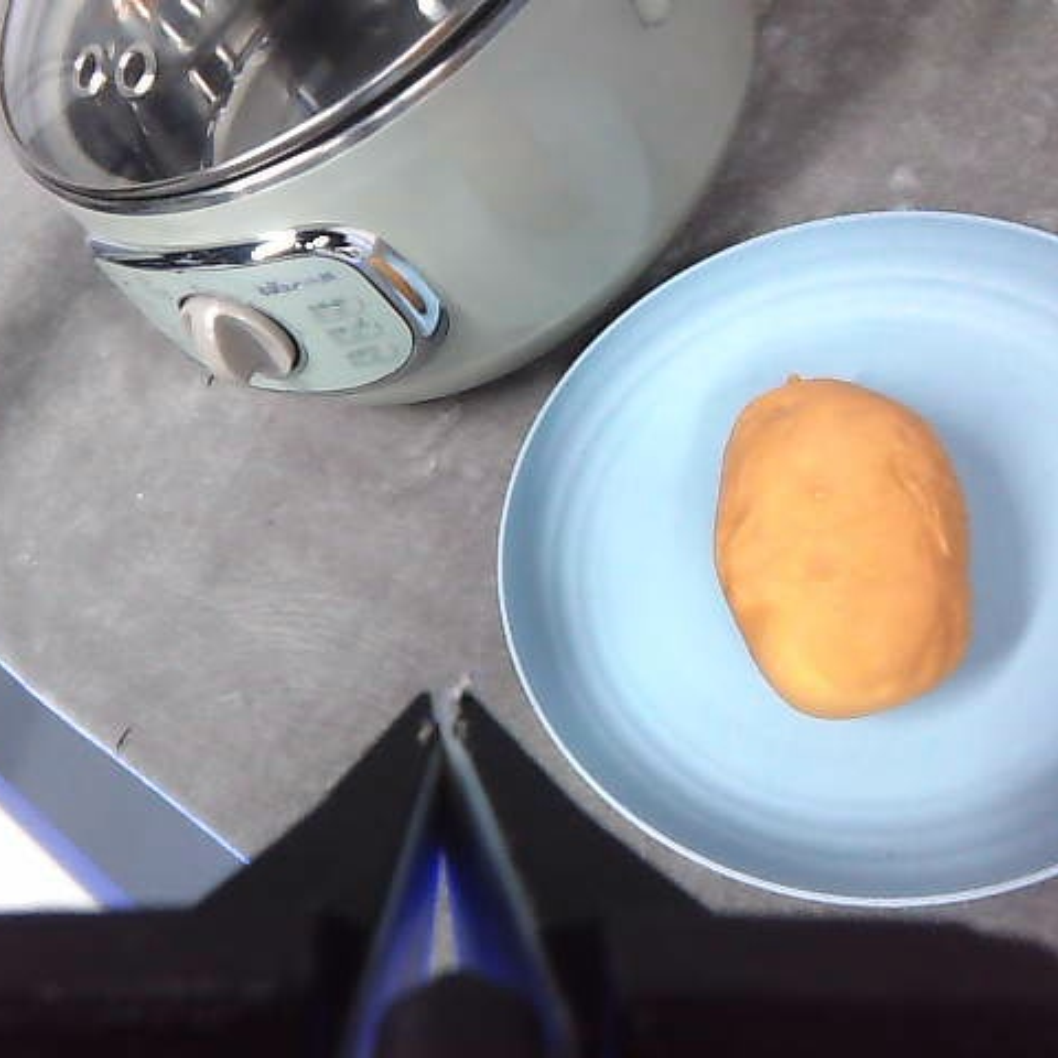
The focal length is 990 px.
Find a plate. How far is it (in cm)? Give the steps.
Location: (627, 574)
Endpoints: (815, 221), (815, 900)
Size in the image = 900 - 221 = 679 px
Actual size ≈ 20.1 cm
Depth = focal length * actual size / size in the image = 990 * 20.1 / 679 = 29.3 cm
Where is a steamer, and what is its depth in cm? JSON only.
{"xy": [472, 199], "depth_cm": 28.0}
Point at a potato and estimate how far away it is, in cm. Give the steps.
Location: (845, 545)
Endpoints: (843, 382), (843, 717)
Size in the image = 717 - 382 = 335 px
Actual size ≈ 8.8 cm
Depth = focal length * actual size / size in the image = 990 * 8.8 / 335 = 26.0 cm
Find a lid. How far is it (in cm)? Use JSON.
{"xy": [232, 76], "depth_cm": 40.6}
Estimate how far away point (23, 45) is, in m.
0.365
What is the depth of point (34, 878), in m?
0.379
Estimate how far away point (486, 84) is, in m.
0.257
